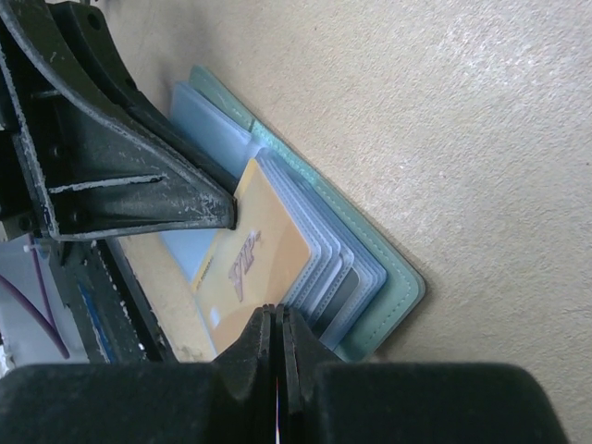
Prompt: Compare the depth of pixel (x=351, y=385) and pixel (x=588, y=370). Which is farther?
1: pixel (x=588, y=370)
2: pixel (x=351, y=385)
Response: 1

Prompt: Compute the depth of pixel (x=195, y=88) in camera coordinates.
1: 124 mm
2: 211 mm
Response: 2

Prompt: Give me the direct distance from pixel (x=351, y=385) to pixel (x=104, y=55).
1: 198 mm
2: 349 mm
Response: 1

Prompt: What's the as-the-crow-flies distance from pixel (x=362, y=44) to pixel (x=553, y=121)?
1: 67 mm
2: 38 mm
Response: 1

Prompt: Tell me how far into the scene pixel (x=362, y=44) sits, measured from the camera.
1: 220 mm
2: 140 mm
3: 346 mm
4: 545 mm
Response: 2

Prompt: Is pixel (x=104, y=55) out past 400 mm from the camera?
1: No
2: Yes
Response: 1

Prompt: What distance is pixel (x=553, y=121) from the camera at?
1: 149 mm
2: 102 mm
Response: 2

